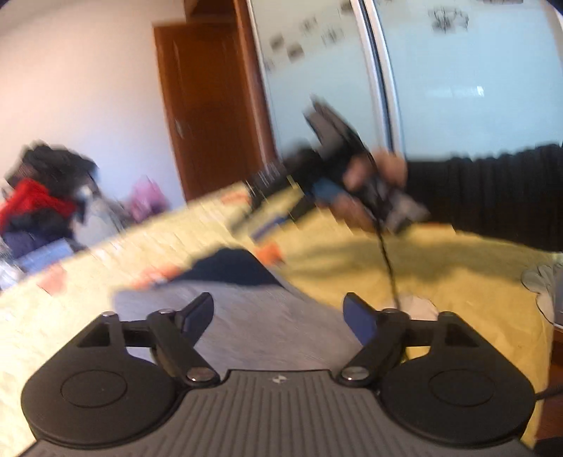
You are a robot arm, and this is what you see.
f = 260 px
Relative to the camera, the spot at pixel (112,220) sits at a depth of 161.9cm.
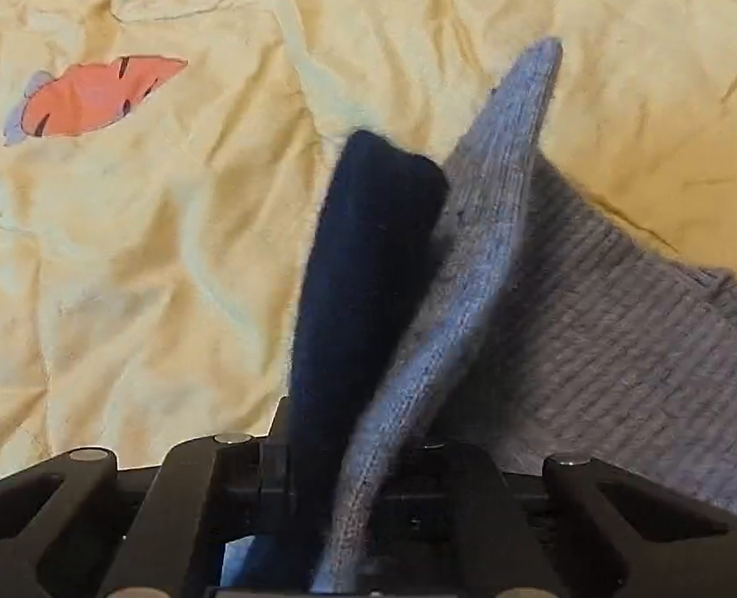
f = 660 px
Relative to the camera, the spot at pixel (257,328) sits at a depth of 21.0cm.
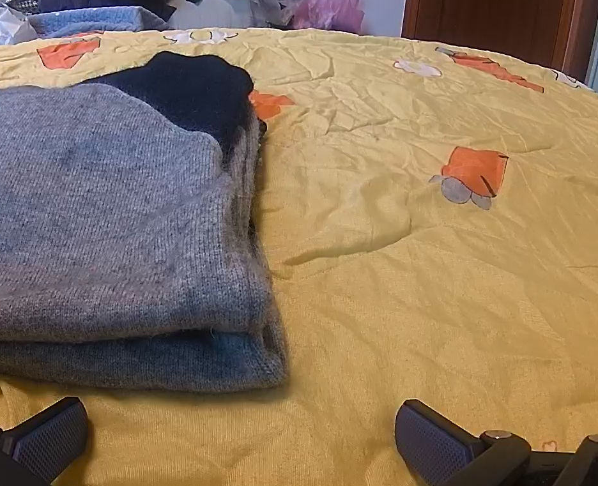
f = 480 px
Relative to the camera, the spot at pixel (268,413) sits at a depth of 14.2cm.
